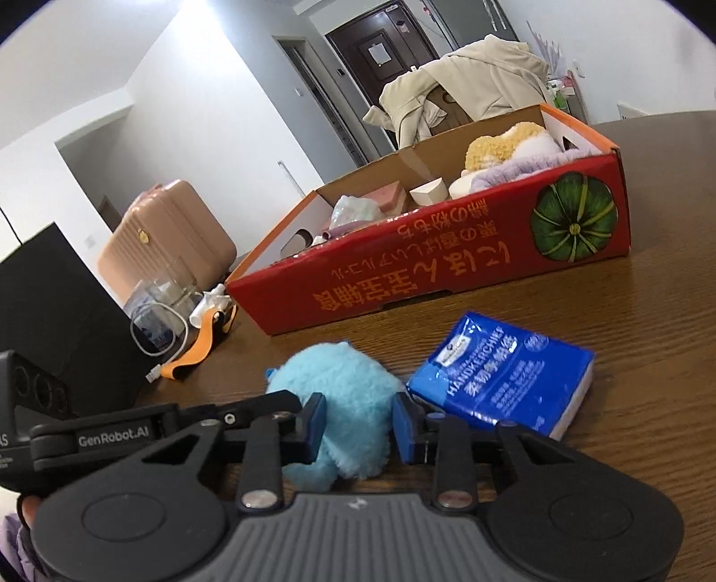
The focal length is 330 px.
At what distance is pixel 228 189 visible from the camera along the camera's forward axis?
9.382 ft

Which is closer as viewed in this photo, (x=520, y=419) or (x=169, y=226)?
(x=520, y=419)

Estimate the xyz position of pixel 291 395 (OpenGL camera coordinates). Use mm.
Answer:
(-32, -34, -152)

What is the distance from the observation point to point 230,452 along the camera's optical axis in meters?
0.086

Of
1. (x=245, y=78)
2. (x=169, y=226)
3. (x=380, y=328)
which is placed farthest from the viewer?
(x=245, y=78)

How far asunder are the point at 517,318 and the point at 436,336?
53mm

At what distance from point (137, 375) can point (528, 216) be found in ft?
1.880

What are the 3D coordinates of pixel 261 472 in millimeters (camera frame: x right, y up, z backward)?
(-22, -33, -67)

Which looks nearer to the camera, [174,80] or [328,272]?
[328,272]

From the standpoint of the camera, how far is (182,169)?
2790 millimetres

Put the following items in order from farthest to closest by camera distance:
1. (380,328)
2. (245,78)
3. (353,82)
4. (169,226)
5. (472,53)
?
1. (353,82)
2. (245,78)
3. (472,53)
4. (169,226)
5. (380,328)

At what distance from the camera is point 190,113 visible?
233.5 centimetres

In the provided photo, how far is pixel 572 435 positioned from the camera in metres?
0.115

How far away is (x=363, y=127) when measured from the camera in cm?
362.1

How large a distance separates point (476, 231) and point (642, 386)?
128 millimetres

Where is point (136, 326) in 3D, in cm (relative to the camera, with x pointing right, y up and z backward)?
(-40.7, -0.6, -50.6)

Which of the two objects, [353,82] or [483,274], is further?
[353,82]

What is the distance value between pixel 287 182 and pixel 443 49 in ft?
9.205

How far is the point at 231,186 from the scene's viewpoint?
2.834m

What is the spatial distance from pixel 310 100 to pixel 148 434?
3.476m

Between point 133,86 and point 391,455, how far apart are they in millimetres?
3955

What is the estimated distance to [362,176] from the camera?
40.9cm

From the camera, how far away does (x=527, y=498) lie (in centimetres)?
5.0
